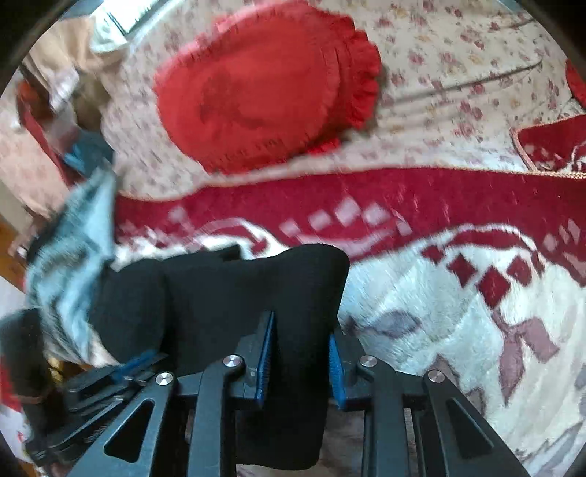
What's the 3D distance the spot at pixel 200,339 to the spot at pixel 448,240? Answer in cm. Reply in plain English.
Measured point to point, the spot at pixel 200,339 and the spot at pixel 448,240 are 21.1 cm apart.
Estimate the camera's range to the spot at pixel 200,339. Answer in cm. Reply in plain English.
From the lens, the spot at pixel 200,339 is about 15.4 cm away.
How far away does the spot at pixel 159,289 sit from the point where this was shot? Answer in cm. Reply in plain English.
The spot at pixel 159,289 lies at roughly 19.0 cm from the camera.
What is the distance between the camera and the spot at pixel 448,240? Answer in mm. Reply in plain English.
The spot at pixel 448,240 is at a depth of 153 mm.
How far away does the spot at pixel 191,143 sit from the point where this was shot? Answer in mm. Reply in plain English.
The spot at pixel 191,143 sits 360 mm from the camera.
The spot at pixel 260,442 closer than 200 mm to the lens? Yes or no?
yes
